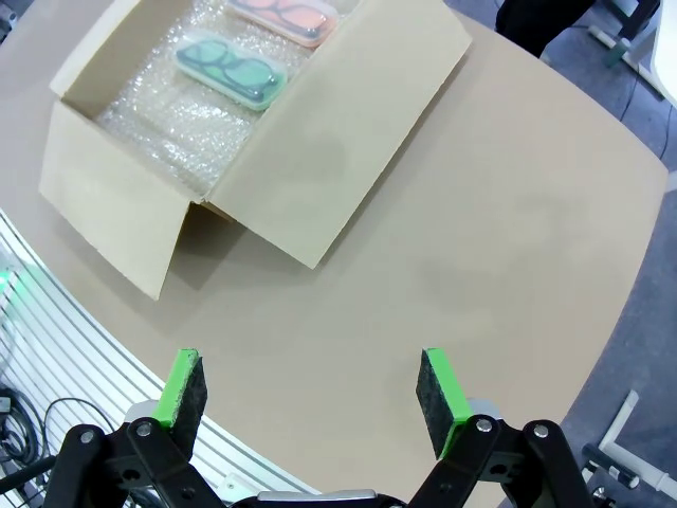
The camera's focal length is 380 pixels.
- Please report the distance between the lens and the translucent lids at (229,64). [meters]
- ~0.399 m.
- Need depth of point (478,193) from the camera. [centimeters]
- ~40.0 cm.
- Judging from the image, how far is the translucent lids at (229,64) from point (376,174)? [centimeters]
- ~22.2 cm.
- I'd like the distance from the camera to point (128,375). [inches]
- ~21.7 in.
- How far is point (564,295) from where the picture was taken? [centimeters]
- ~38.6 cm.
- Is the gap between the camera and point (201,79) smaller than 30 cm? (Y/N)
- N.
